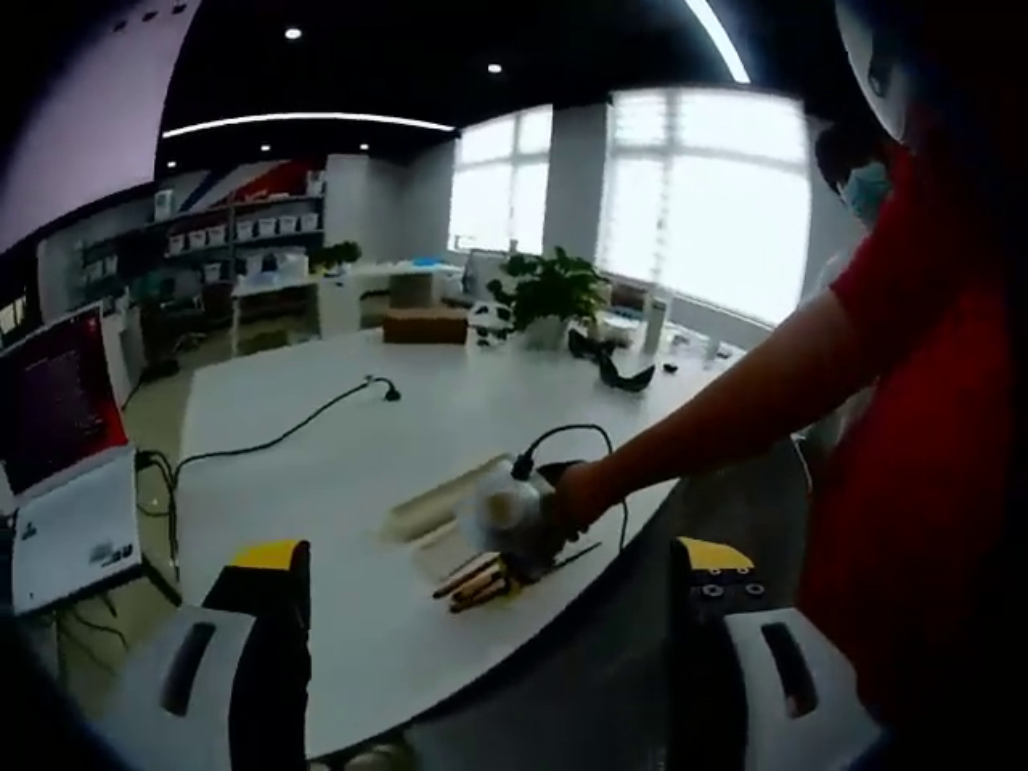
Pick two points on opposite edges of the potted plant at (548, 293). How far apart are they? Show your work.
True size ≈ 31.6 cm
Opposite edges: (517, 253), (570, 322)
Size in the image = √((570 − 517)² + (322 − 253)²) = 87 px
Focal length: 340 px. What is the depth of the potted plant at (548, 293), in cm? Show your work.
Depth = focal length × true size / size in the image = 340 × 31.6 / 87 = 123.5 cm
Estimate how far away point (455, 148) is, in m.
4.02
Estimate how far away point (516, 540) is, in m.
0.26
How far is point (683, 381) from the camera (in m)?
1.05
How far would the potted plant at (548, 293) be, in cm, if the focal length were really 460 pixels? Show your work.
Depth = focal length × true size / size in the image = 460 × 31.6 / 87 = 167.1 cm
